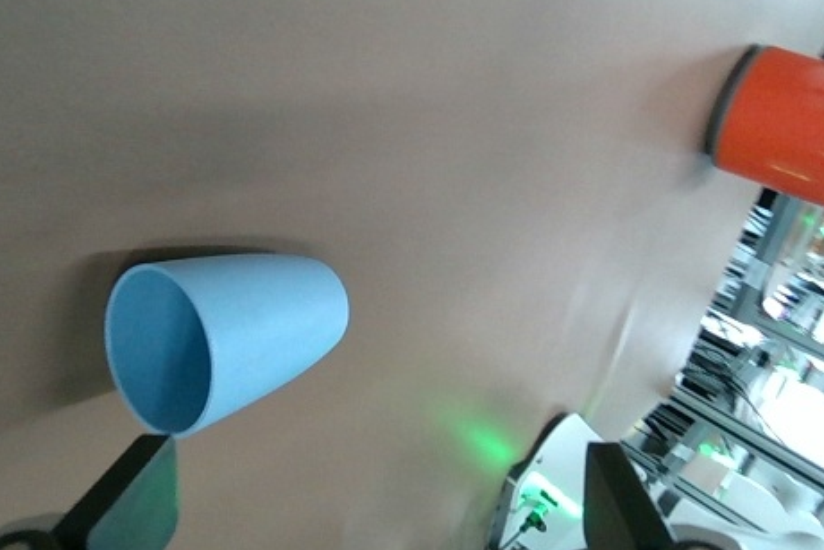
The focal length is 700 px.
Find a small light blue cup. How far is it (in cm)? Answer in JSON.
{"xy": [194, 369], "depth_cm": 35.6}
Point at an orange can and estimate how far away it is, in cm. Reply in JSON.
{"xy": [803, 128], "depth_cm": 89.3}
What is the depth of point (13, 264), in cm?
28.4
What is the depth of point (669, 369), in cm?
148.5
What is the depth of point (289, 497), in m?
0.522
